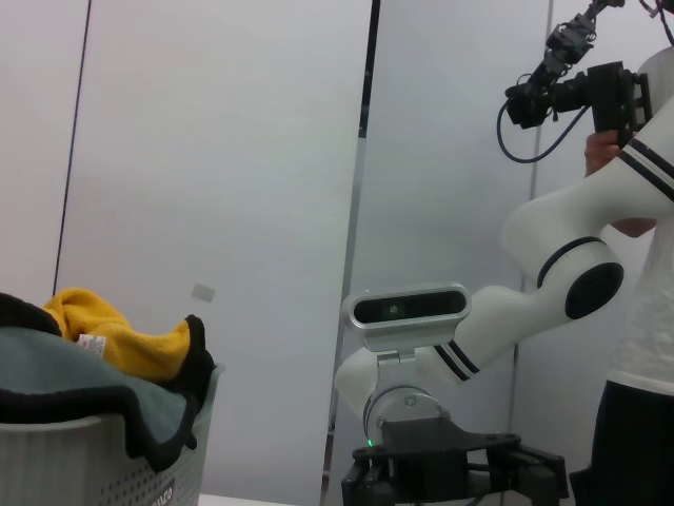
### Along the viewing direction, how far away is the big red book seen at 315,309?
I can't spot any big red book.

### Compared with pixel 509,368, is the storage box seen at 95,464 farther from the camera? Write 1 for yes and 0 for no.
0

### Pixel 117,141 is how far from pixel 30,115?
About 14.2 centimeters.

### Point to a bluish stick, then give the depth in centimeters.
No bluish stick in view, so I can't say.

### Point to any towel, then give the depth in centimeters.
126,344, 53.5 centimeters

